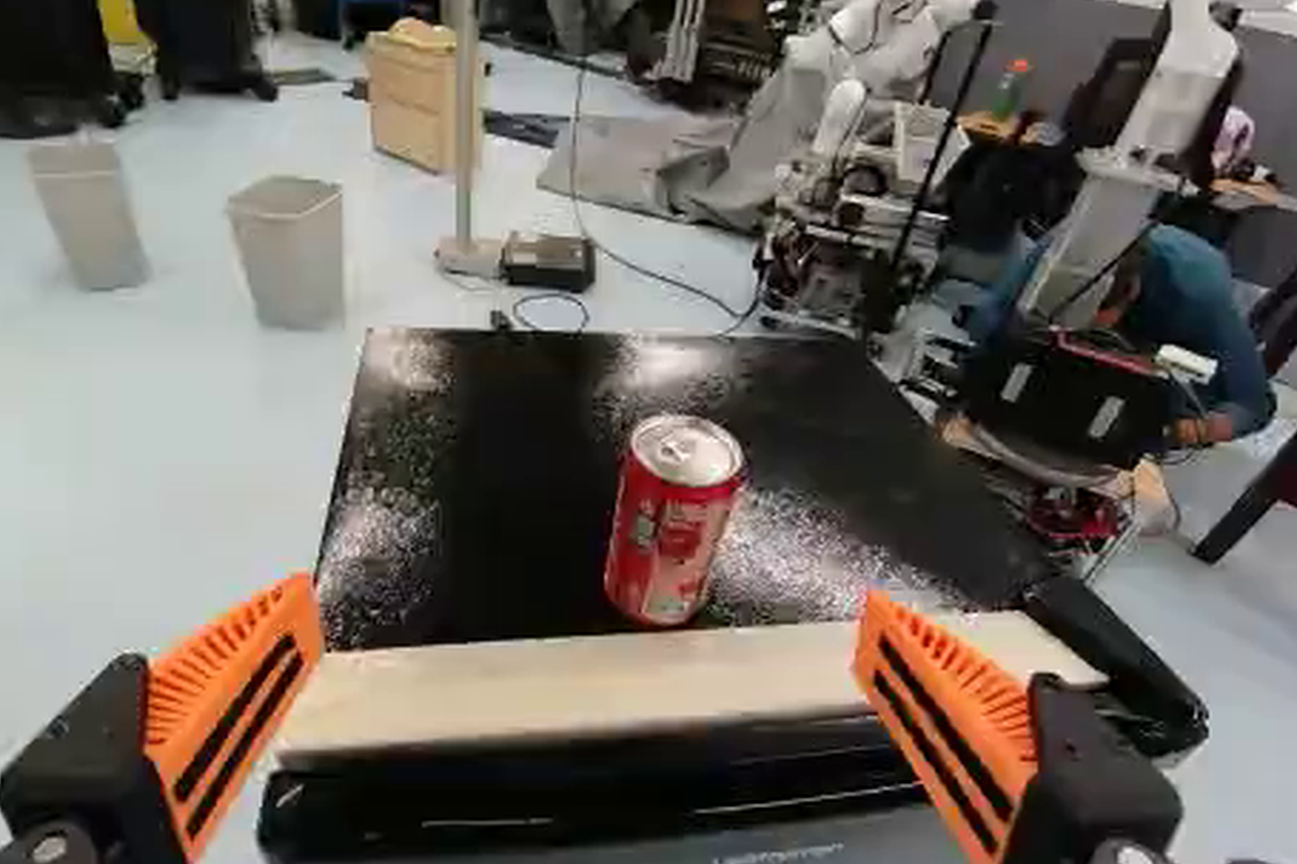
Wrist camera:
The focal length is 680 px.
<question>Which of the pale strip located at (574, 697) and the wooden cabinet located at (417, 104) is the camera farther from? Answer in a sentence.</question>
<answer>Of the pale strip located at (574, 697) and the wooden cabinet located at (417, 104), the more distant from the viewpoint is the wooden cabinet.</answer>
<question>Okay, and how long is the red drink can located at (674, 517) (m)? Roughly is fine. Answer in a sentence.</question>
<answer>Lengthwise, the red drink can located at (674, 517) comes in at around 0.12 m.</answer>
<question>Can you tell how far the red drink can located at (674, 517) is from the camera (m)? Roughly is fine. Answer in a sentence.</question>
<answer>The red drink can located at (674, 517) lies at roughly 0.32 m from the camera.</answer>
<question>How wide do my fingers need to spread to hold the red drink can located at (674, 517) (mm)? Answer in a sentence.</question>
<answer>The red drink can located at (674, 517) has a width of 57 mm.</answer>
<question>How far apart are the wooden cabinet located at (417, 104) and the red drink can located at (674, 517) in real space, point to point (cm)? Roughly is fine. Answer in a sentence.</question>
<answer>distance from the wooden cabinet located at (417, 104) to the red drink can located at (674, 517) is roughly 353 cm</answer>
